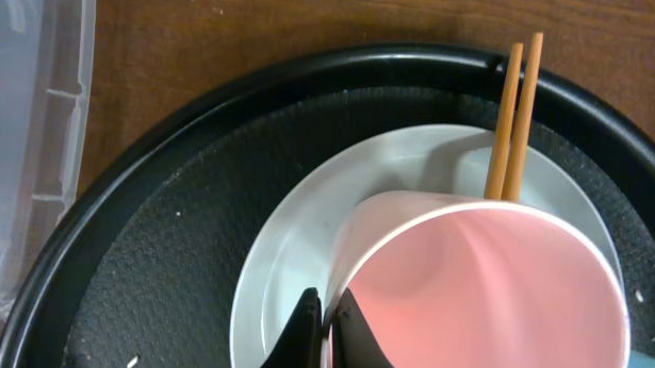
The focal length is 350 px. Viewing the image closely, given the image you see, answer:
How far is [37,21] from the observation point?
6.11 inches

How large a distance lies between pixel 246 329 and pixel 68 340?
82 millimetres

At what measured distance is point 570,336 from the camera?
0.358 ft

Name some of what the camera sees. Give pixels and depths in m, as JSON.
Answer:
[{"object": "small pink cup", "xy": [479, 279], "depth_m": 0.133}, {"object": "pale grey plate", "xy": [293, 247], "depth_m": 0.167}, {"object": "wooden chopsticks", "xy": [507, 119], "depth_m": 0.149}]

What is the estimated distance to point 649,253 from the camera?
0.190 m

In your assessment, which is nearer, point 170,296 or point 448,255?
point 448,255

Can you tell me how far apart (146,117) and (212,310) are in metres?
0.098

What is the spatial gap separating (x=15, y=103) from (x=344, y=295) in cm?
17.2

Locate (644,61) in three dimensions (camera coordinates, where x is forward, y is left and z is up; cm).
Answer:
(19.4, -18.1, 7.0)

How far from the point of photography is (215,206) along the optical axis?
0.166 metres

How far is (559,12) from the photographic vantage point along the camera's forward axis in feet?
0.615

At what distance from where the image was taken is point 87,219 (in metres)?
0.146

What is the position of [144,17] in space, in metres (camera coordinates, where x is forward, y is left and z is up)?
(0.165, 0.088, 0.080)

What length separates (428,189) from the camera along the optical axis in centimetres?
17.5

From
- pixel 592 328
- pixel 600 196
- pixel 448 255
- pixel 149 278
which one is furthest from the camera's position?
pixel 600 196

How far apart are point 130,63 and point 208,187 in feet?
0.230

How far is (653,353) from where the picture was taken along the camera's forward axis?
7.57 inches

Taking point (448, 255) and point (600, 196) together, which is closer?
point (448, 255)
